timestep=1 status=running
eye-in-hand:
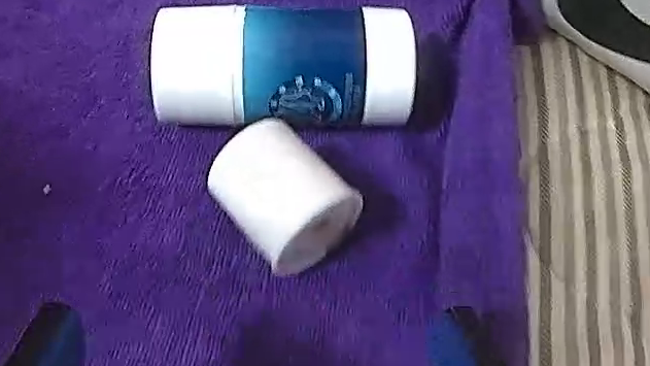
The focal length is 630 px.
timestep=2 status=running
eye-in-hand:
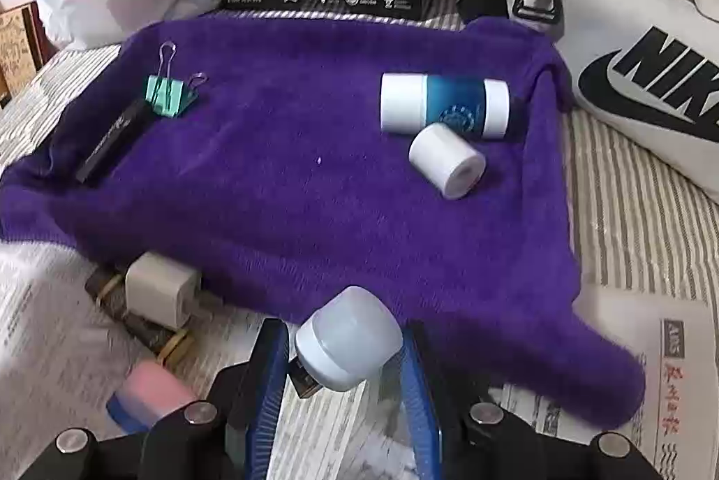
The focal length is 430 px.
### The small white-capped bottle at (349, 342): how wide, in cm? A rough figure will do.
My estimate is 2 cm.

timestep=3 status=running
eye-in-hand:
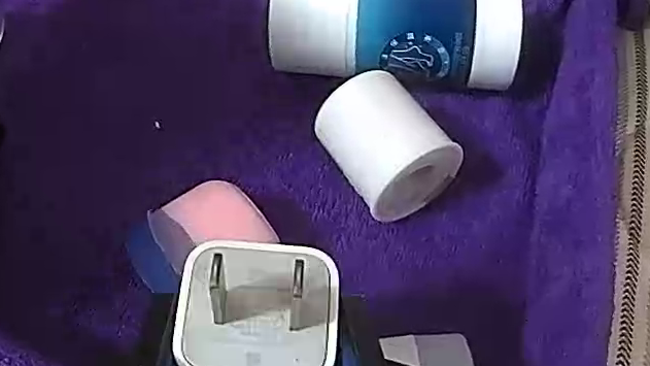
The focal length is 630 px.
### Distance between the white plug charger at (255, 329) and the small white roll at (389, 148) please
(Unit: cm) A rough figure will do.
roughly 7 cm

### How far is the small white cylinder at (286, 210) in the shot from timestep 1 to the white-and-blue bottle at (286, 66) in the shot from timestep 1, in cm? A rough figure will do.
Looks like 4 cm.

